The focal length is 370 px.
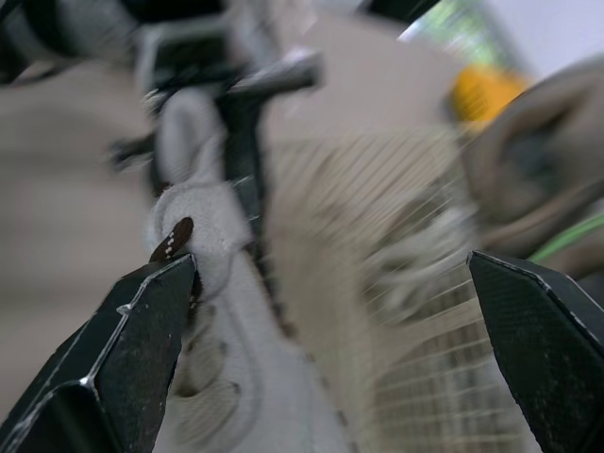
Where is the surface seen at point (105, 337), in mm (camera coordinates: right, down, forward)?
(-34, 19, 63)

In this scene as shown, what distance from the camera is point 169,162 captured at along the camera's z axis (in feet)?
0.432

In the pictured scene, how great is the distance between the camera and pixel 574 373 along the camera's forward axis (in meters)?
0.063

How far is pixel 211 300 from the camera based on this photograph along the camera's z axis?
11.4 cm

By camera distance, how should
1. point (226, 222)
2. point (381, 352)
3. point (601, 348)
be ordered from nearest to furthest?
point (601, 348) < point (226, 222) < point (381, 352)

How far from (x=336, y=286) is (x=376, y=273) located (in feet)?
0.140

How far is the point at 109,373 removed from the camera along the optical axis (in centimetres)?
6.0

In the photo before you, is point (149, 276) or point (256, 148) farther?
point (256, 148)

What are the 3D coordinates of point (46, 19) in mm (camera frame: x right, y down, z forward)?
(-177, -145, 252)

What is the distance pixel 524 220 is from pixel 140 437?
0.223 m

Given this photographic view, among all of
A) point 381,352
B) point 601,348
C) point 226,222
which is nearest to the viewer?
point 601,348

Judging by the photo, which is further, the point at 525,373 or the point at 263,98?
the point at 263,98

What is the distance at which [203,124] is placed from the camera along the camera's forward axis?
0.147m

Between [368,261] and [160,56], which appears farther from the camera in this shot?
[368,261]

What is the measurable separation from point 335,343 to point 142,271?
0.288 meters

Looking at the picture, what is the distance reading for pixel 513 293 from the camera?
0.269 ft

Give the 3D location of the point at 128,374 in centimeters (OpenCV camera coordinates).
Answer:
(-3.1, 2.6, 6.5)

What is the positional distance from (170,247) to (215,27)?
110 mm

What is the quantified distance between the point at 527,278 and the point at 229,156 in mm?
109

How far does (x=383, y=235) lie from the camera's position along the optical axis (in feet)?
1.226

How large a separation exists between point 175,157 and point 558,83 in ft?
0.710

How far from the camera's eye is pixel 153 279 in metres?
0.077

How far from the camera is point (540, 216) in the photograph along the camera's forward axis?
0.205 meters
